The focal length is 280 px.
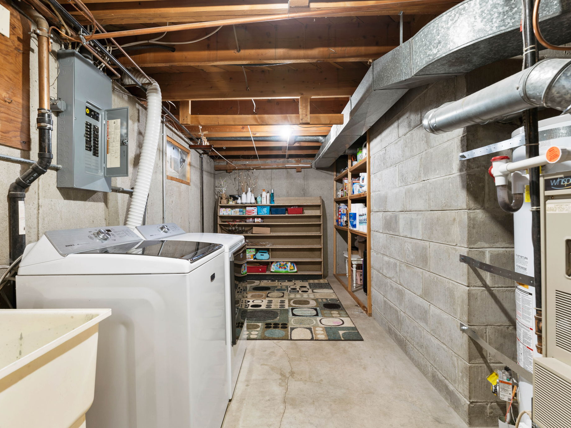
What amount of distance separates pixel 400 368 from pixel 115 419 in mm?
1927

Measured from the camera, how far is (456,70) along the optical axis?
1536mm

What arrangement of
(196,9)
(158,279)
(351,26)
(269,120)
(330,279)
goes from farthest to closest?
1. (330,279)
2. (269,120)
3. (351,26)
4. (196,9)
5. (158,279)

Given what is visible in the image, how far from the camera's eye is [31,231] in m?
1.36

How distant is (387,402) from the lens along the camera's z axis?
1813 mm

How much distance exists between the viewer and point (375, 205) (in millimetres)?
3047

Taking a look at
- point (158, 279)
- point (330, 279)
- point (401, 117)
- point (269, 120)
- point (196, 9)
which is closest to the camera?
point (158, 279)

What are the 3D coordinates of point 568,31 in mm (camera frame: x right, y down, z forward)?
(1125, -731, 1156)

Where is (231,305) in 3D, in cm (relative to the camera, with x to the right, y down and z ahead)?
(-36, 60, 180)

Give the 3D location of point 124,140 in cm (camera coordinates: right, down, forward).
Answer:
(-107, -49, 180)

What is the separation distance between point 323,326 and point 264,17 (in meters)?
2.69

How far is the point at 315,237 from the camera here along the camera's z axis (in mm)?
5243

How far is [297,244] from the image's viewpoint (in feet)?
17.1

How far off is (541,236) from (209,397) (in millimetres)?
1586

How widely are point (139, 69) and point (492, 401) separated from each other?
2.99m

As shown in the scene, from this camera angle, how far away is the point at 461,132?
64.2 inches

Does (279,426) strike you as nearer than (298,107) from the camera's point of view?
Yes

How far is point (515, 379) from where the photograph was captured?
1480 mm

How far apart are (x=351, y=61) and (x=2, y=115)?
2.09 metres

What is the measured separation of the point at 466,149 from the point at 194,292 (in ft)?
5.36

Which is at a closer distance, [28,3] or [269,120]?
[28,3]

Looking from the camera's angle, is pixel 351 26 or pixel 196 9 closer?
pixel 196 9

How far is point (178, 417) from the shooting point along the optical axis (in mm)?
1145
